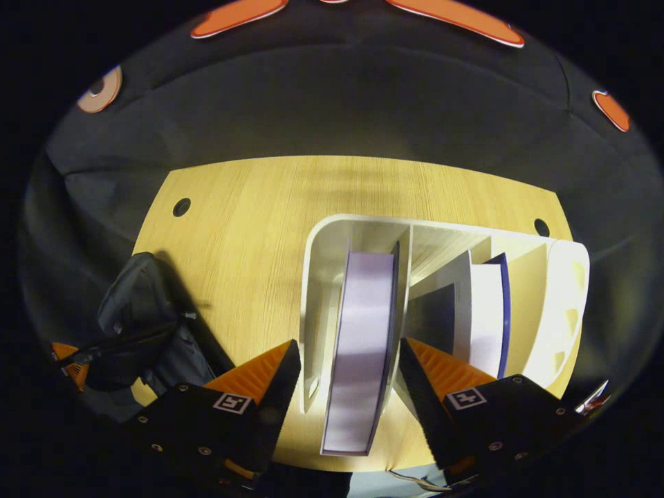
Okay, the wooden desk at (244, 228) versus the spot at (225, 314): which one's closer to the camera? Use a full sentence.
Of the wooden desk at (244, 228) and the spot at (225, 314), the lower depth value goes to the spot at (225, 314).

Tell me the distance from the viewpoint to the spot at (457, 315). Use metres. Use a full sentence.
Seen from the camera, the spot at (457, 315) lies at a depth of 0.121 m.

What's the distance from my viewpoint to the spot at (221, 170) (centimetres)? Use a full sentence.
The estimated depth of the spot at (221, 170) from the camera is 46.3 cm.

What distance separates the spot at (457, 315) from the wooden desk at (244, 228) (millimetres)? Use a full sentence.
A straight line from the spot at (457, 315) to the wooden desk at (244, 228) would be 383 mm long.

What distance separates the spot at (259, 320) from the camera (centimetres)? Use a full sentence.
In camera coordinates, the spot at (259, 320) has a depth of 33.4 cm.

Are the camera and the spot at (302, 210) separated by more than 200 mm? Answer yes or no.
yes

